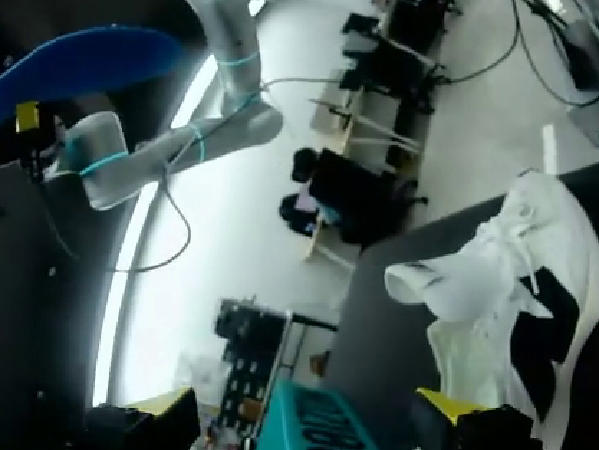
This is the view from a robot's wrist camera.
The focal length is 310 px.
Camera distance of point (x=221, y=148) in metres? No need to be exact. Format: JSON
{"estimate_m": 0.6}
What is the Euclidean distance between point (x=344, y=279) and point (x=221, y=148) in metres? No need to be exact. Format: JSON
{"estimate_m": 2.8}
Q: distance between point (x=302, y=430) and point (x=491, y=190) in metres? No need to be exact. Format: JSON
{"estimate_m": 1.6}
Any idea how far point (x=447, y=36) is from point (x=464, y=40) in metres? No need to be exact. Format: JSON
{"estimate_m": 0.7}
